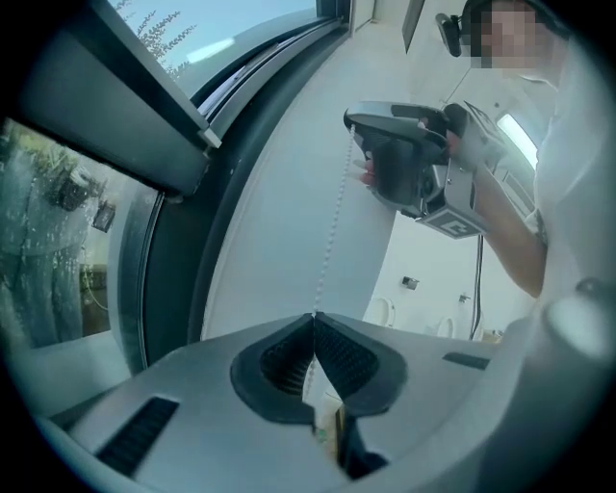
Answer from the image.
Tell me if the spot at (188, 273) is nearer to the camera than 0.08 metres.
No
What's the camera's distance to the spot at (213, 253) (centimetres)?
Close to 17.8 centimetres.
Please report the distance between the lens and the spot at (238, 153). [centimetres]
Approximately 17.2 centimetres.
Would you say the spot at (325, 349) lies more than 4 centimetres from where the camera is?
Yes
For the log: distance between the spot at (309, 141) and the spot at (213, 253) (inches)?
Straight line: 8.9 inches.
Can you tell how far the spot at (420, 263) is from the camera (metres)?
It's roughly 1.548 metres from the lens.
